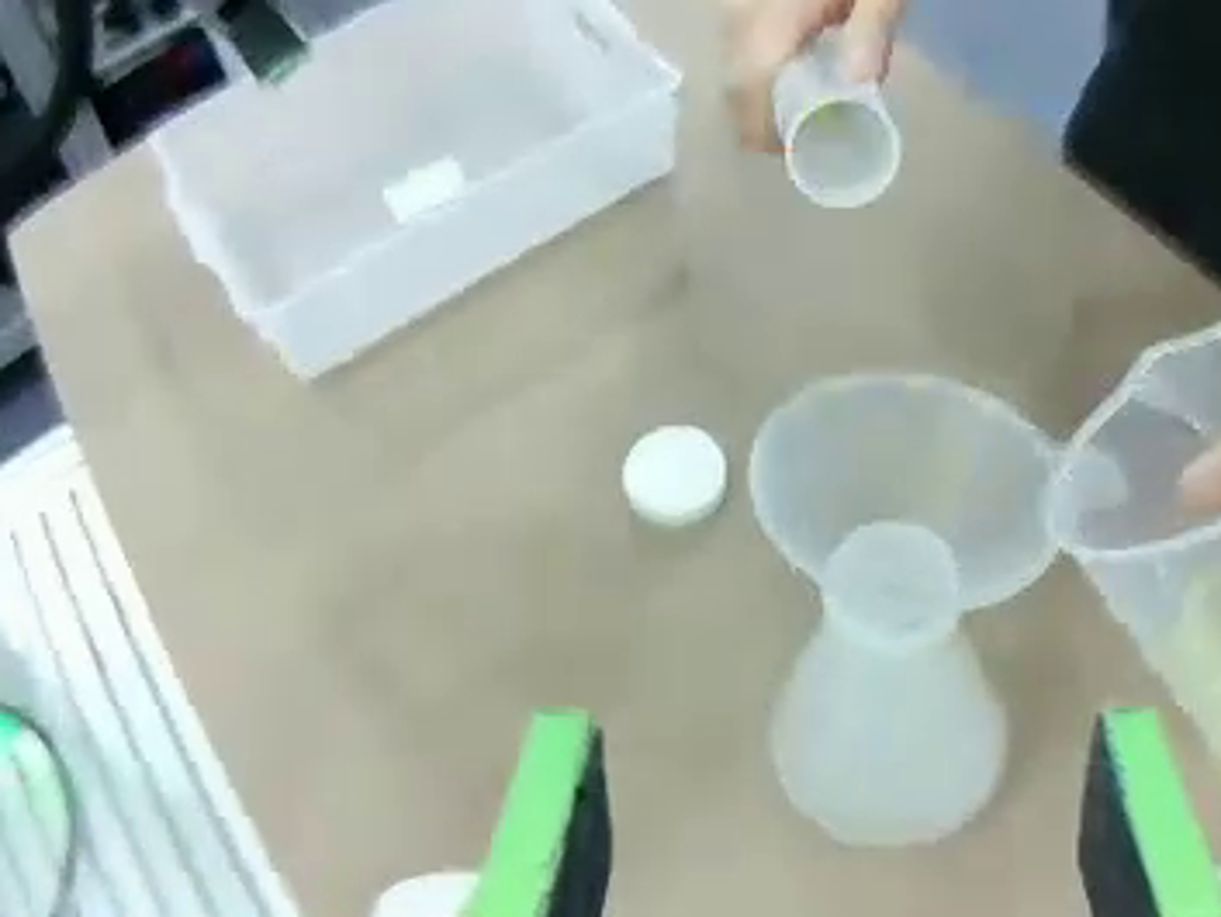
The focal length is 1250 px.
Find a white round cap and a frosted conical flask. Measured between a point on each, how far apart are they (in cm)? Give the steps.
White round cap: at (672, 472), depth ≈ 63.1 cm
Frosted conical flask: at (880, 718), depth ≈ 47.7 cm
Gap in the image plane ≈ 13.3 cm
Depth gap = 63.1 - 47.7 = 15.4 cm
Straight-line distance = sqrt(gap in the image plane^2 + depth gap^2) = sqrt(13.3^2 + 15.4^2) = 20.3 cm
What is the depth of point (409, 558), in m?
0.624
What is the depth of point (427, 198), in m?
0.765
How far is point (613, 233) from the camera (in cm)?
74.2
